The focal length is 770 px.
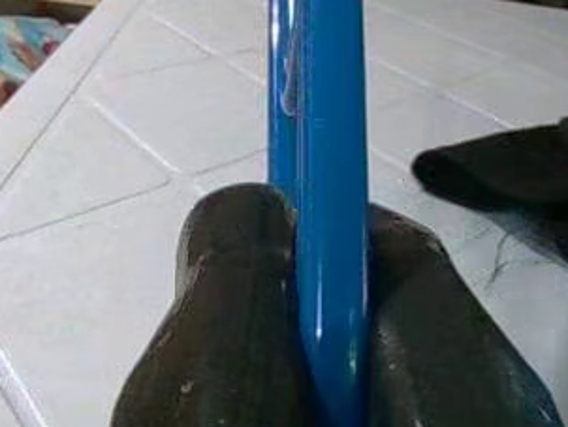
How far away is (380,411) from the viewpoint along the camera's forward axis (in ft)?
0.207

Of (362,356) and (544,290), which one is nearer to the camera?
(362,356)

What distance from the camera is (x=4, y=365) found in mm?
223

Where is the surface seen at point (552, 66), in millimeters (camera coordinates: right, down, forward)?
(203, -112, 579)

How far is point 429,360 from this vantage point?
0.063 m

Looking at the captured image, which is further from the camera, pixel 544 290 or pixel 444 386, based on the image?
pixel 544 290

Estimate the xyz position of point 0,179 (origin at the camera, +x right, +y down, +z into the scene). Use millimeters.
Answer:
(-118, -14, 312)

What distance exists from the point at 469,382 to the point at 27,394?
0.595ft

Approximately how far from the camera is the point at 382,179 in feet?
1.216

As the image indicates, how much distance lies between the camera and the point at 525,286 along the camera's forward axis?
30.6cm

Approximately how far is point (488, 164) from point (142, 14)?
29.5cm

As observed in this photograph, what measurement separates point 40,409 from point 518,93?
402 mm

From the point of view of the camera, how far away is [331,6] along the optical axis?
0.078m

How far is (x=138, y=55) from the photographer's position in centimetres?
46.6

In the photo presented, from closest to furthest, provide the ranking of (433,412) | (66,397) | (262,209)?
(433,412) < (262,209) < (66,397)

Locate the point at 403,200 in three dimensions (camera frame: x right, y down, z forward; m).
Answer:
(0.055, -0.006, 0.356)

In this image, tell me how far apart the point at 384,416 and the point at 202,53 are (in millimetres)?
444

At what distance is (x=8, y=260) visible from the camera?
26.7cm

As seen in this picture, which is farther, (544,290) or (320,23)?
(544,290)

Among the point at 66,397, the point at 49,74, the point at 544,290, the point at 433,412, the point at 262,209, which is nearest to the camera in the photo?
the point at 433,412

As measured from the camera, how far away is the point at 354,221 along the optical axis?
0.071 m

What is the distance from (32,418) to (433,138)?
11.10 inches
